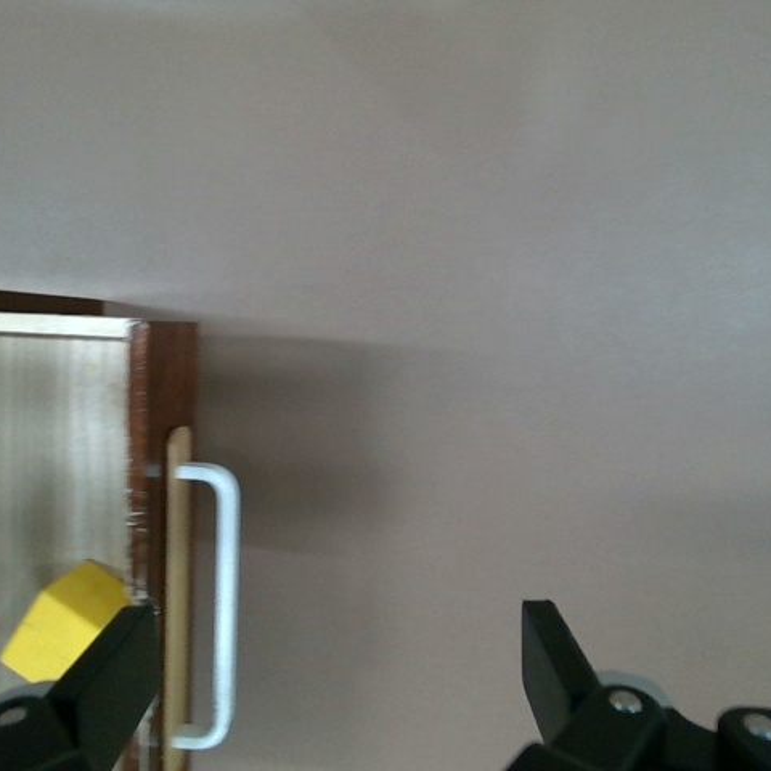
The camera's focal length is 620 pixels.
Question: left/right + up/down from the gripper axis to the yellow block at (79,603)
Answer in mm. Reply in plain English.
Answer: You'd move 154 mm to the left and 79 mm down.

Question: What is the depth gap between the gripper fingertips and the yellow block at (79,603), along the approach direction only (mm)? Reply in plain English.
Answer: Still 170 mm.

